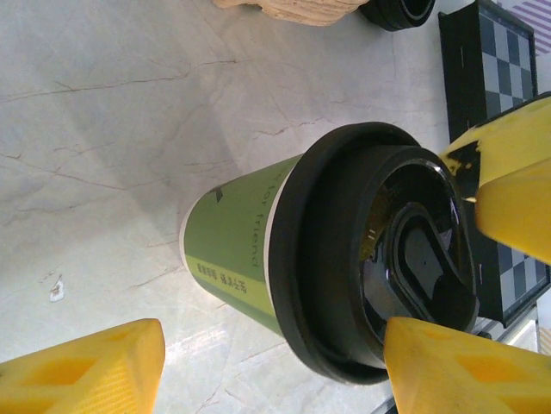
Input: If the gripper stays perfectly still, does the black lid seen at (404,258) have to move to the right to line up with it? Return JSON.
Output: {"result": false}
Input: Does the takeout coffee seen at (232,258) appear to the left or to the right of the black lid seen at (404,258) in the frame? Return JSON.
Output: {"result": "left"}
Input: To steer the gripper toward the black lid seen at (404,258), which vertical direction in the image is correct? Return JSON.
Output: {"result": "up"}
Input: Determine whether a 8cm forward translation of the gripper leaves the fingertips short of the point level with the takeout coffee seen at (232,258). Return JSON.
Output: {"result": false}
